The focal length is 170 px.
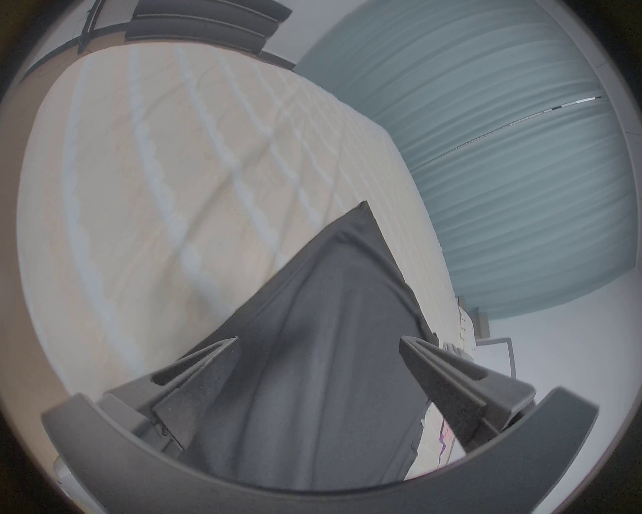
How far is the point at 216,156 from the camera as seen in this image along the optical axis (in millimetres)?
144

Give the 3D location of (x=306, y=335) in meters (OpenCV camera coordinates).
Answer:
(-0.014, 0.078, 0.163)

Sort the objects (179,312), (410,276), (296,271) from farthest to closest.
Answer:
(410,276), (296,271), (179,312)

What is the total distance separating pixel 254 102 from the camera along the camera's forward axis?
0.646 feet

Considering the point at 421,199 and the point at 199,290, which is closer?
the point at 199,290

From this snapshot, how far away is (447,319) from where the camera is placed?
2.362ft

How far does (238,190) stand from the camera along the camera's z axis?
0.155 m

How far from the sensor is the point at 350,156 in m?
0.369

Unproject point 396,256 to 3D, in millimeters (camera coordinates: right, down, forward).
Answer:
(179, -1, 385)

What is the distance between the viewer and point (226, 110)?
0.160 metres

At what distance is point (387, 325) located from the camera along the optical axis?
0.275 metres

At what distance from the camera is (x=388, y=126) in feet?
3.861

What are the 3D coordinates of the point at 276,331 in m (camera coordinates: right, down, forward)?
(-0.038, 0.066, 0.143)

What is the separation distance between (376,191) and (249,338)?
414mm

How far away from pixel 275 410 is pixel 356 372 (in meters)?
0.120

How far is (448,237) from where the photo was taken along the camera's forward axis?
1.290 meters

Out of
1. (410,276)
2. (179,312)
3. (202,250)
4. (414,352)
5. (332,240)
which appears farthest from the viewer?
(410,276)

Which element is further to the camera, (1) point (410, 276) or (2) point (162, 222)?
(1) point (410, 276)

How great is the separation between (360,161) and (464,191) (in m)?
1.258

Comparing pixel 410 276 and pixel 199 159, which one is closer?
pixel 199 159

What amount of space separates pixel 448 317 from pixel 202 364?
1.018 m

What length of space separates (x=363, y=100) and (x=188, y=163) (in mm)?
1723

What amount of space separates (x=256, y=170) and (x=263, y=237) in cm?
8.0
